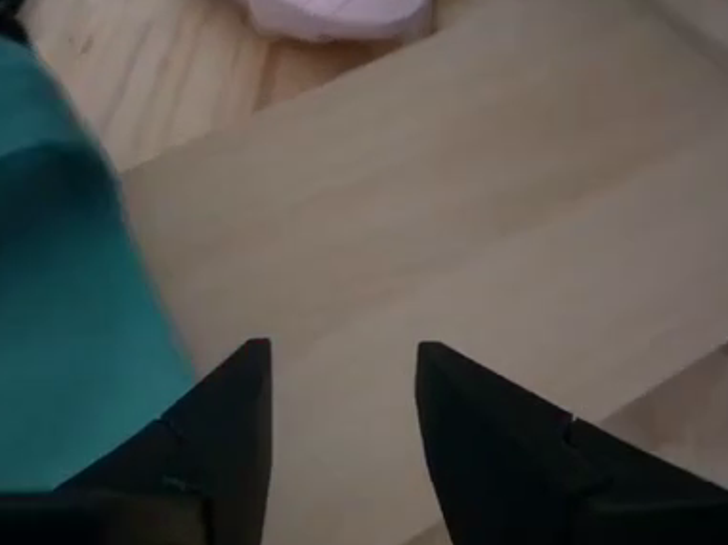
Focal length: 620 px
I want to know the distance between the gripper fingertips and the shelf board @ <534, 203>. In cm, please. Reply in plain English. -> It's 19.1 centimeters.
